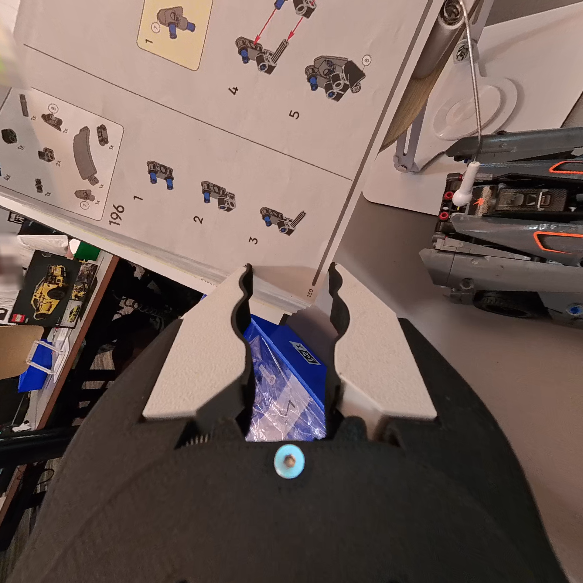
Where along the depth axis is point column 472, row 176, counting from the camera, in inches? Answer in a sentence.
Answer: Looking through the camera, point column 472, row 176 is about 5.6 in away.
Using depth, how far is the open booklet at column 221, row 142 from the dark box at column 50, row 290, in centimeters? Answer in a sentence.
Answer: Going straight from the open booklet at column 221, row 142 to the dark box at column 50, row 290 covers 170.2 cm.
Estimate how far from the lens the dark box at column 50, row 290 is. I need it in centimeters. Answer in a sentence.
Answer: The distance from the camera to the dark box at column 50, row 290 is 129.8 cm.
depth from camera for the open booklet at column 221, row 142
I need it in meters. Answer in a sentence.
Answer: Measured from the camera, the open booklet at column 221, row 142 is 0.134 m away.
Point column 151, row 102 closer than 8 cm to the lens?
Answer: Nope.
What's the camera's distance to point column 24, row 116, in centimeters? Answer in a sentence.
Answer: The distance between the lens and point column 24, row 116 is 12.7 cm.
